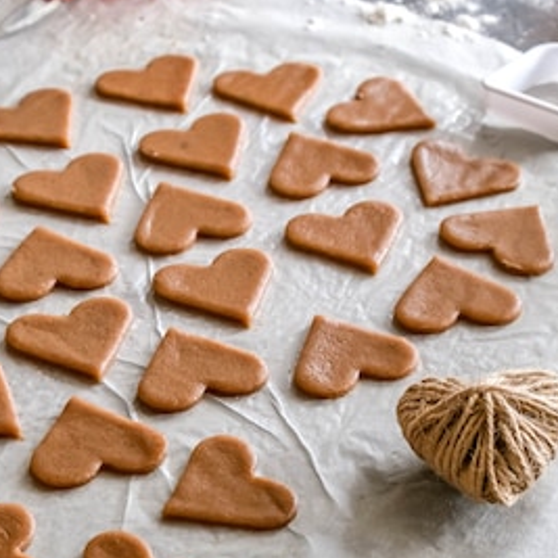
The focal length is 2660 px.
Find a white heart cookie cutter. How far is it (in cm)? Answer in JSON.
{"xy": [550, 93], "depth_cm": 134.7}
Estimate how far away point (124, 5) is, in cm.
140.3
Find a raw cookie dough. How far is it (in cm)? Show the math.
Position in the image: (151, 82)
Endpoints: (95, 88), (193, 76)
Size in the image = √((193 - 95)² + (88 - 76)²) = 99 px
Real size ≈ 5.0 cm
Depth = focal length · real size / size in the image = 2660 · 5.0 / 99 = 134.3 cm
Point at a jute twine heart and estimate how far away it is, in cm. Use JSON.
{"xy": [490, 429], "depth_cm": 108.5}
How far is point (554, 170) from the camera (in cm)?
129.0
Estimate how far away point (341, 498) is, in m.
1.117
